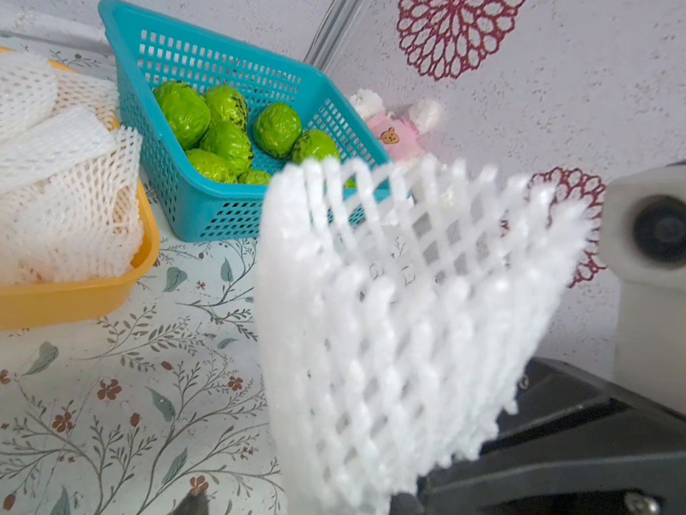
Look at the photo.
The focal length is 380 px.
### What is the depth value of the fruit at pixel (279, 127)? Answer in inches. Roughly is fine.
21 in

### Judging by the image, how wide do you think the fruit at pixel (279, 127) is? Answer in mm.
61 mm

